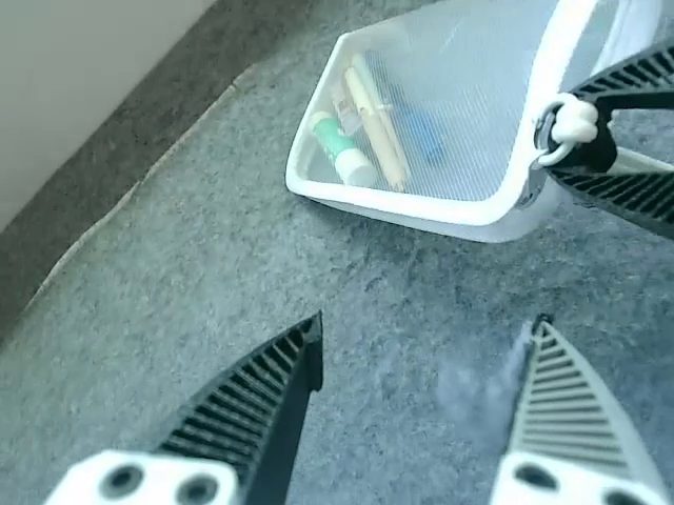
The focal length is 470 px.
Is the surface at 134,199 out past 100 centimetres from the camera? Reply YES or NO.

NO

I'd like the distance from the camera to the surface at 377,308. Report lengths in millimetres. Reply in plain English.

Relative to the camera, the surface at 377,308 sits at a depth of 305 millimetres.

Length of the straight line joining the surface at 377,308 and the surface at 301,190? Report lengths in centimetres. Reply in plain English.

The Euclidean distance from the surface at 377,308 to the surface at 301,190 measures 9.6 centimetres.

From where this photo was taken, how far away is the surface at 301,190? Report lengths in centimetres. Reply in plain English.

Looking through the camera, the surface at 301,190 is about 32.6 centimetres away.

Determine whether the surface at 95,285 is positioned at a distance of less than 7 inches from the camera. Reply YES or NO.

NO

